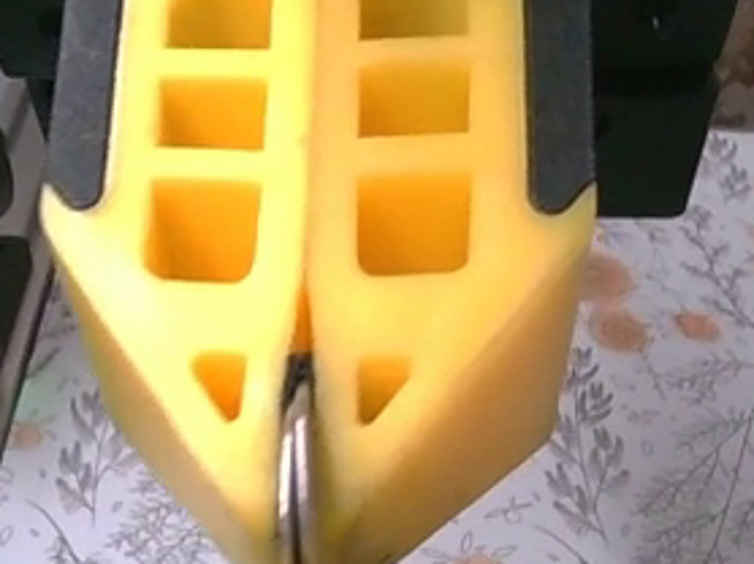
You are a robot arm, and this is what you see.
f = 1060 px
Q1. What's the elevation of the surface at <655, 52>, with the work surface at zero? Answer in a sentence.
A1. Its height is 273 millimeters.

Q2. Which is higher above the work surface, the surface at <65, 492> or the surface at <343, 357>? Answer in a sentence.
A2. The surface at <343, 357> is higher.

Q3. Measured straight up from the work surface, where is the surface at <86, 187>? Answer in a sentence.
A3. It's 283 millimeters up.

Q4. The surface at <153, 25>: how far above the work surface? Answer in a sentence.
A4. It's 292 millimeters up.

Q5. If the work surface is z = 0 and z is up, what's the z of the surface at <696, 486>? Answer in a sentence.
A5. It's 0 millimeters up.

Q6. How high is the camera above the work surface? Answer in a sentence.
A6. It's 340 millimeters up.

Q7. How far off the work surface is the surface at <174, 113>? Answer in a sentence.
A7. Its height is 286 millimeters.

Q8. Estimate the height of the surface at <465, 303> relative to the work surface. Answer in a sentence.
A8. It's 281 millimeters up.

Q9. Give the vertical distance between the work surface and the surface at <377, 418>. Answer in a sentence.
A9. Its height is 275 millimeters.

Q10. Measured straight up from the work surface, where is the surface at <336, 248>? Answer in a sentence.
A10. Its height is 282 millimeters.

